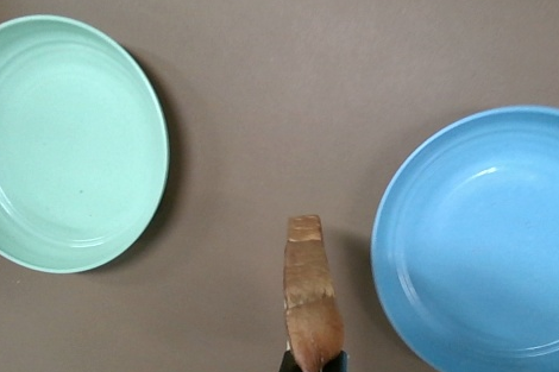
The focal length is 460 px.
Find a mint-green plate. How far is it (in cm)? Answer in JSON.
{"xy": [62, 132], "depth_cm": 37.4}
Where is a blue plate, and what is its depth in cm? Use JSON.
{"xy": [525, 243], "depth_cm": 32.1}
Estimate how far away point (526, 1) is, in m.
0.311
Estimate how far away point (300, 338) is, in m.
0.144
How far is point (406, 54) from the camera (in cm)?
32.8
